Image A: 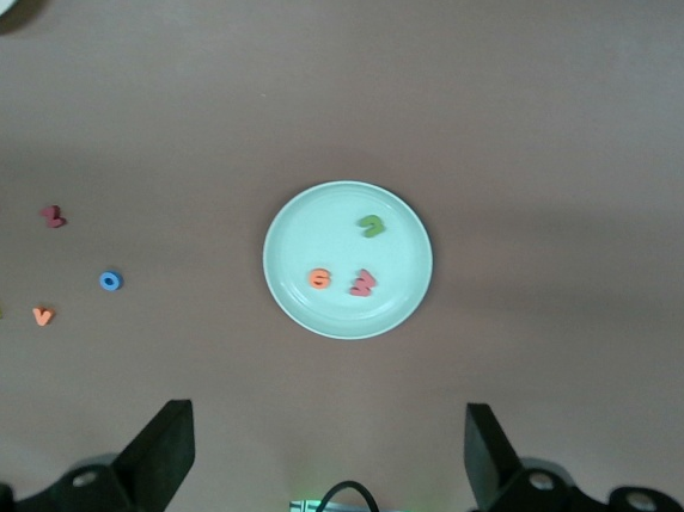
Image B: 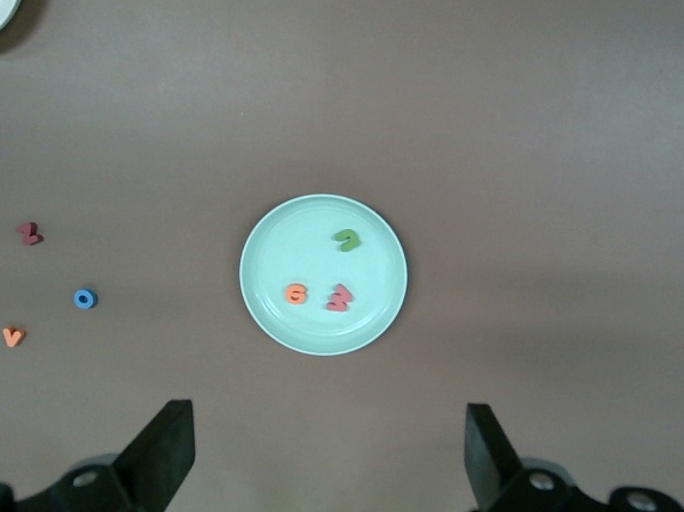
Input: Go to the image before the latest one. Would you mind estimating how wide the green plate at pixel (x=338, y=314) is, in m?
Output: 0.200 m
